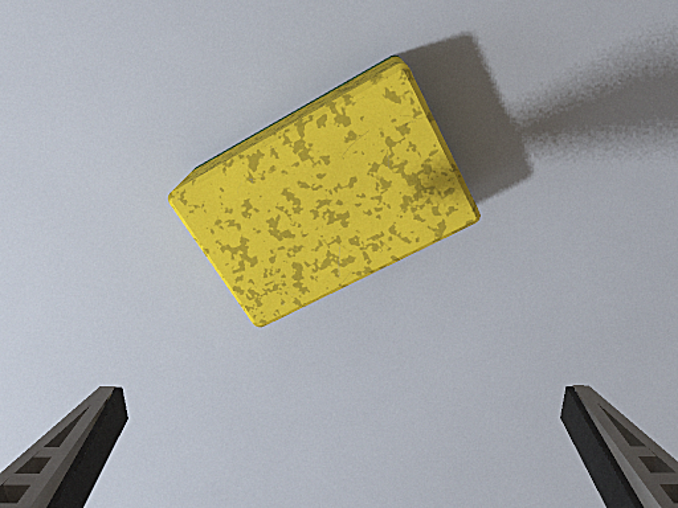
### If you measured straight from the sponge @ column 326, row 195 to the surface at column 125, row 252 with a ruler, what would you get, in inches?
4.2

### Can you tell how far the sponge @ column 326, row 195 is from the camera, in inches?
8.2

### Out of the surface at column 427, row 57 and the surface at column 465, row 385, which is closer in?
surface at column 427, row 57

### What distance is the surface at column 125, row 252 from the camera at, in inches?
10.3

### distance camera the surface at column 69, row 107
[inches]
9.3

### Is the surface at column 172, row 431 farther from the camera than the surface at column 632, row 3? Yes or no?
yes

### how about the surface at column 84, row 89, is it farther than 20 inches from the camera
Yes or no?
no

